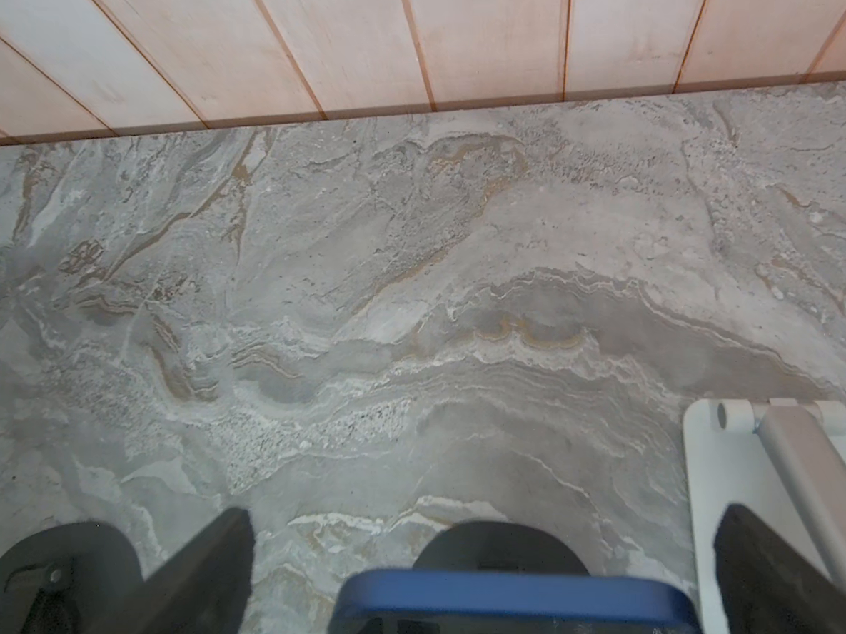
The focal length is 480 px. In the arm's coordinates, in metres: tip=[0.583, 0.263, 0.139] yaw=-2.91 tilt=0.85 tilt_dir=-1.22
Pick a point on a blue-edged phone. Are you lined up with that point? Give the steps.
Blue-edged phone: at (427, 632)
Spot straight below the gripper: (515, 494)
Error right in the image ≈ -0.009 m
Error up in the image ≈ -0.015 m
Image right, in the arm's axes = (cos(yaw), sin(yaw)) = (cos(-2.91), sin(-2.91)) = (-0.973, -0.230)
Image up, in the arm's axes = (-sin(yaw), cos(yaw)) = (0.230, -0.973)
Move = error right * image right + error up * image up = -0.009 * (-0.973, -0.230) + (-0.015) * (0.230, -0.973) = (0.005, 0.017) m
New position = tip + move = (0.583, 0.263) + (0.005, 0.017) = (0.588, 0.280) m
Length of the move = sqrt(0.005^2 + 0.017^2) = 0.018 m
Lined up (within 0.02 m)? 0.018 < 0.02, so yes
